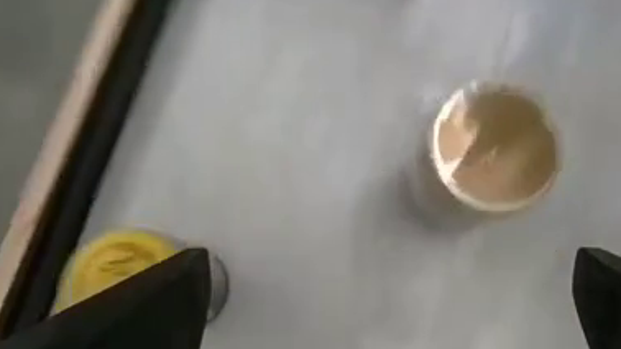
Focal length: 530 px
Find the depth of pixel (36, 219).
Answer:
Roughly 0.324 m
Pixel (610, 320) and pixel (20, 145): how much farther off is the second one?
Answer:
Roughly 1.141 m
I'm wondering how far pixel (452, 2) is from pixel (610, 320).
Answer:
Roughly 0.303 m
